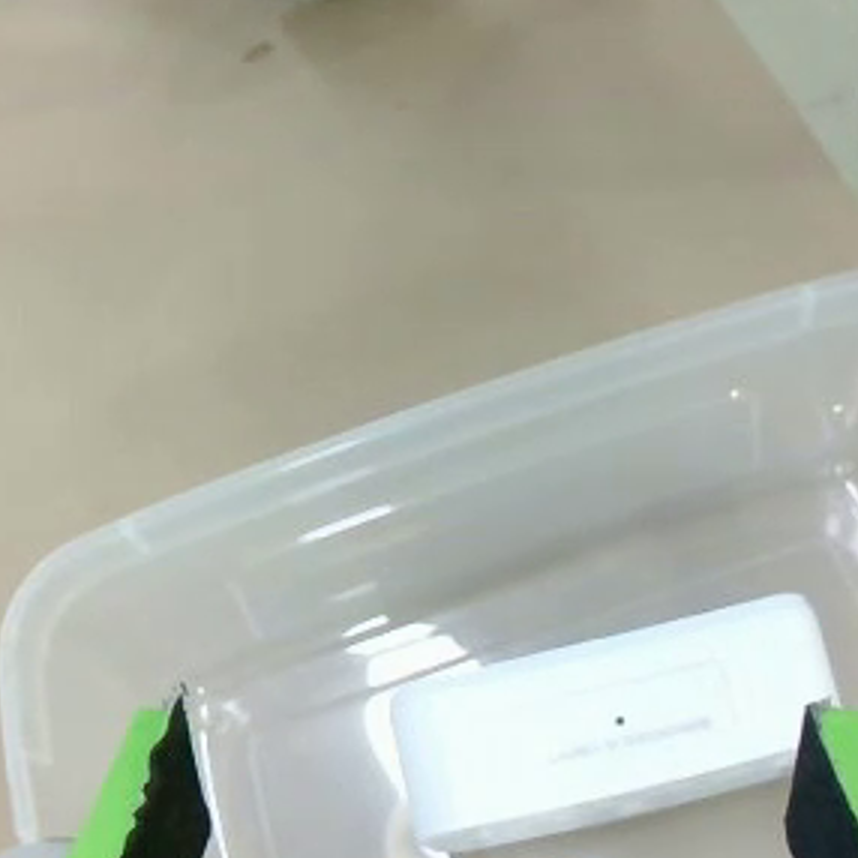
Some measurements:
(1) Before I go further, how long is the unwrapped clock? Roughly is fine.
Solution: Probably 13 cm.
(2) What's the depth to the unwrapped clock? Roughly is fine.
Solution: Around 30 cm.
